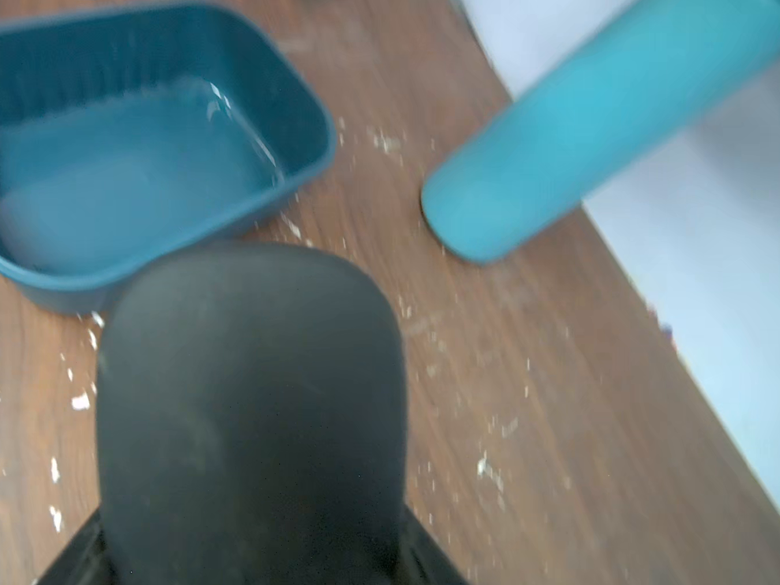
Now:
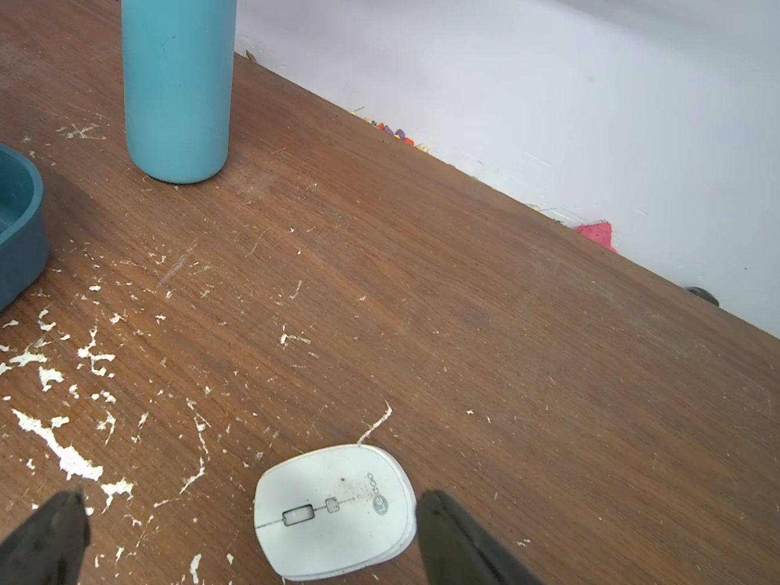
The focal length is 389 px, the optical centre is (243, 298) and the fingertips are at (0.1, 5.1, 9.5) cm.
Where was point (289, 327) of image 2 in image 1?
[489, 458]
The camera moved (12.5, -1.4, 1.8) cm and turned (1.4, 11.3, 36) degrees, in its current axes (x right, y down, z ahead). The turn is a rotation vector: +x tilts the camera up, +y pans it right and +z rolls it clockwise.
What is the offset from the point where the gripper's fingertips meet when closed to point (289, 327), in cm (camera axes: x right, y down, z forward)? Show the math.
Match in image 1: (489, 458)
Lens distortion: small
Without the rotation = (489, 458) rotated by (-1.4, -11.3, -36) degrees = (440, 315)
Shift in x = 440 - 289 = 151 px
Pixels from centre = 440 - 243 = 197 px
Depth = (focal length * move right - pixels from centre * move ahead) / shift = (389 * 12.5 - 197 * 1.8) / 151 = (4862.5 - 354.6) / 151 = 4507.9 / 151 = 29.9 cm
Right of the camera = (x - centre x) * depth / focal length = (289 - 243) * 29.9 / 389 = 3.5 cm
Down from the camera = (y - centre y) * depth / focal length = (327 - 298) * 29.9 / 389 = 2.2 cm
From the fingertips = (right, down, depth) - fingertips = (3.5, 2.2, 29.9) - (0.1, 5.1, 9.5) = (3.4, -2.9, 20.4) cm
Would the fingertips close on that exact spot? no
